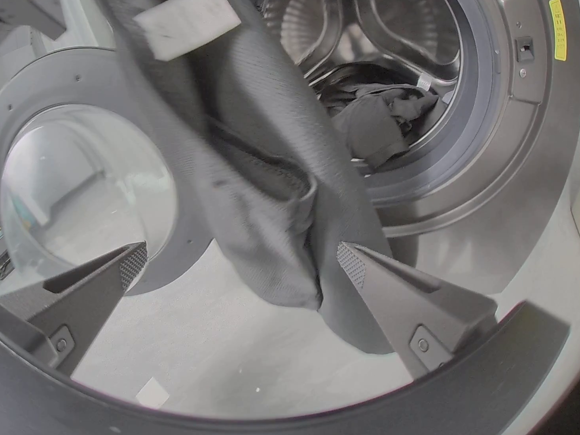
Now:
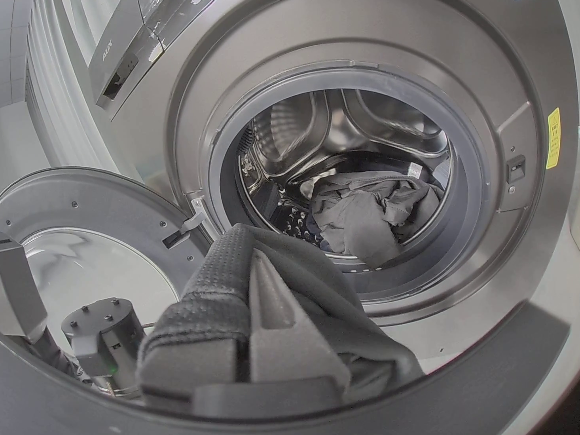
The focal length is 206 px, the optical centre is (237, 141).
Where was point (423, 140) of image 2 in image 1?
[435, 66]
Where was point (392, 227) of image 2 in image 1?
[399, 123]
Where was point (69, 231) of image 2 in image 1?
[69, 107]
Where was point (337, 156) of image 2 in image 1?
[347, 69]
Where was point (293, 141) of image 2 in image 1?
[303, 52]
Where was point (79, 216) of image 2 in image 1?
[81, 91]
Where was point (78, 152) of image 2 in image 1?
hidden
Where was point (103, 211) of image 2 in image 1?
[105, 83]
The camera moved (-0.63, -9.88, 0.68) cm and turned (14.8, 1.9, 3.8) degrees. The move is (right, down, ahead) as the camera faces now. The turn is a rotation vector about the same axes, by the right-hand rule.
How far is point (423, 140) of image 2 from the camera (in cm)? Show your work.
Same point in image 1: (435, 66)
Lens distortion: too large to triangulate
Depth: about 35.4 cm
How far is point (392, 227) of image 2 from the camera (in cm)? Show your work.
Same point in image 1: (399, 123)
Lens distortion: too large to triangulate
Depth: about 24.4 cm
